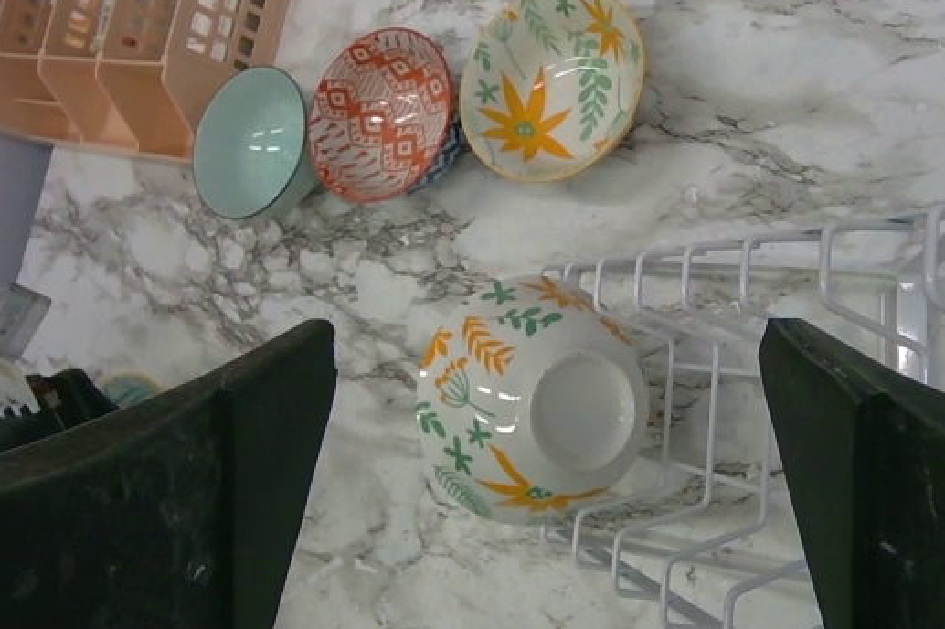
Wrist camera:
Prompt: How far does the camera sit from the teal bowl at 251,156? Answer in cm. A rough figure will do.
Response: 54 cm

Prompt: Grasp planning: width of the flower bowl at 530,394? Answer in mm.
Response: 105 mm

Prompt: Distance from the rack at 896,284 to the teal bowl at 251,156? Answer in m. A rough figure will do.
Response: 0.46 m

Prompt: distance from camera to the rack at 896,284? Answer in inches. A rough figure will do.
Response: 15 in

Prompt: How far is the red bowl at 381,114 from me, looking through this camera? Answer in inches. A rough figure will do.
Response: 20 in

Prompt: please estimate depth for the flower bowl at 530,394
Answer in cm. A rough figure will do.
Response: 30 cm

